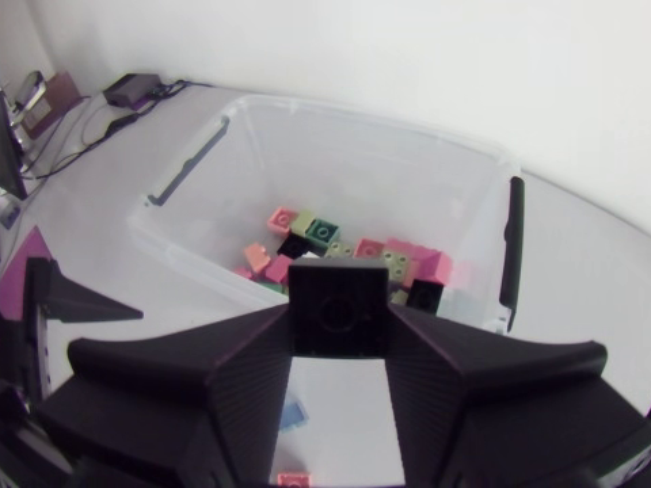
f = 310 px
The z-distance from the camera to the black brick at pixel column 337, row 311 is 9.8 centimeters.
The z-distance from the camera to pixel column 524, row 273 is 33.7 centimeters.
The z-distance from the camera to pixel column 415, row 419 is 6.3 centimeters.
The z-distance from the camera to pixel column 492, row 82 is 35.9 centimeters.
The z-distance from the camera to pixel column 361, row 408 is 28.3 centimeters.
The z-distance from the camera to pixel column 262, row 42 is 51.6 centimeters.
